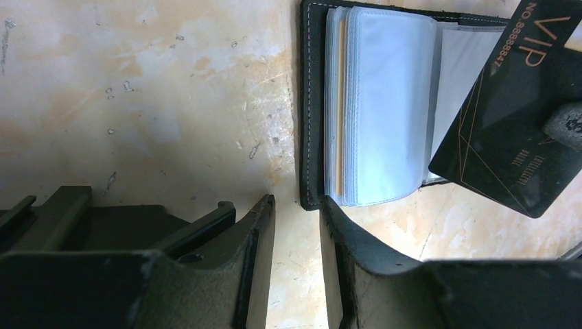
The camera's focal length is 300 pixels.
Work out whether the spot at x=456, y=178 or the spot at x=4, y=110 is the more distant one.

The spot at x=456, y=178

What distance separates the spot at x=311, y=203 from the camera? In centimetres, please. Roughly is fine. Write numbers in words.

Sixteen centimetres

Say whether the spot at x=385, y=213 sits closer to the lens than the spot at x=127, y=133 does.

Nope

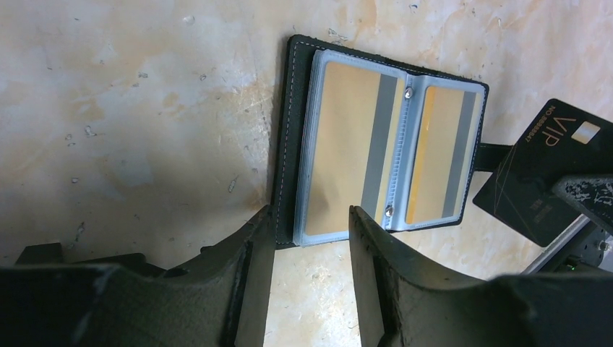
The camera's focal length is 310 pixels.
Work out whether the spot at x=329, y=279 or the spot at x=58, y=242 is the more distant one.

The spot at x=329, y=279

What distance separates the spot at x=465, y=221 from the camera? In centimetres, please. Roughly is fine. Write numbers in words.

Twenty-five centimetres

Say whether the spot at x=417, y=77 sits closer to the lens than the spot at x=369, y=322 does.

Nope

